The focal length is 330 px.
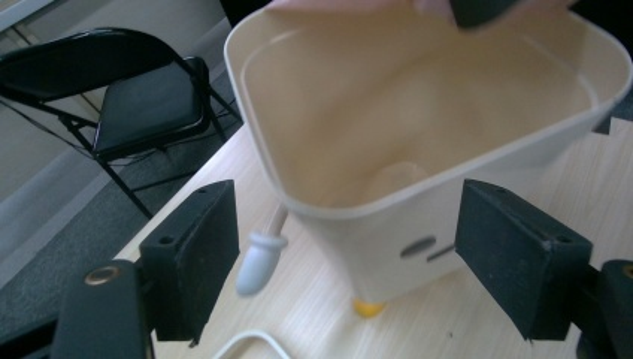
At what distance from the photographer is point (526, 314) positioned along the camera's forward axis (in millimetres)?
70

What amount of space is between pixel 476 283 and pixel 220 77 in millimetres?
1807

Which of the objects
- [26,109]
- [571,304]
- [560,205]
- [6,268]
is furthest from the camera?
[6,268]

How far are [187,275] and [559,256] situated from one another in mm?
75

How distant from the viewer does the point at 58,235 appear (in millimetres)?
1419

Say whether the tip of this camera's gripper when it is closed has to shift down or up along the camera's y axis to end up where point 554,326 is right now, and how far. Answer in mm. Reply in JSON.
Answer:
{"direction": "down", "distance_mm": 24}

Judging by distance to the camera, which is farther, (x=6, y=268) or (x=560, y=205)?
(x=6, y=268)

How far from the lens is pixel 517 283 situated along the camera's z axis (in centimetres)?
7.3

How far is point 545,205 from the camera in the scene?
414 mm

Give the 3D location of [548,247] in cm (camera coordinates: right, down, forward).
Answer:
(4.6, 1.3, 6.3)

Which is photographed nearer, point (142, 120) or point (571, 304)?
point (571, 304)

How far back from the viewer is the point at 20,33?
1.11 metres

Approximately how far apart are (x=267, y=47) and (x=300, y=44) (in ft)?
0.10

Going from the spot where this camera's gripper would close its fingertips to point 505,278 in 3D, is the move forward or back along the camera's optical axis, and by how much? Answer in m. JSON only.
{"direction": "back", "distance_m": 0.036}

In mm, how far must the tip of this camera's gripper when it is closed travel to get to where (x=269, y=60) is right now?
179

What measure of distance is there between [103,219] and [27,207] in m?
0.34

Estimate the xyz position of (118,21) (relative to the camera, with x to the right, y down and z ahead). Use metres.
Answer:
(-0.848, -0.674, 1.373)

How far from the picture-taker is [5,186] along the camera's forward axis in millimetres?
1246

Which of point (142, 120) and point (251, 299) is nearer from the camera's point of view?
point (251, 299)

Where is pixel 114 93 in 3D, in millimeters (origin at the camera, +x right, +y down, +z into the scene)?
(-746, -316, 1182)

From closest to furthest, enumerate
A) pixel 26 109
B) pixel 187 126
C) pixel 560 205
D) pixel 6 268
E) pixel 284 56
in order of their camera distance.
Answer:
pixel 284 56 → pixel 560 205 → pixel 187 126 → pixel 26 109 → pixel 6 268

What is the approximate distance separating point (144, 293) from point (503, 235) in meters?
0.08

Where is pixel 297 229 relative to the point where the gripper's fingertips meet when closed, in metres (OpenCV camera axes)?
(-0.037, 0.063, 0.348)

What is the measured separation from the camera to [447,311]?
36.8 centimetres

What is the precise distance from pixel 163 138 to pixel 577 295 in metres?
1.14

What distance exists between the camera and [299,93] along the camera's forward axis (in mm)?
291

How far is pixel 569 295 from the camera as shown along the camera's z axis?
0.214ft
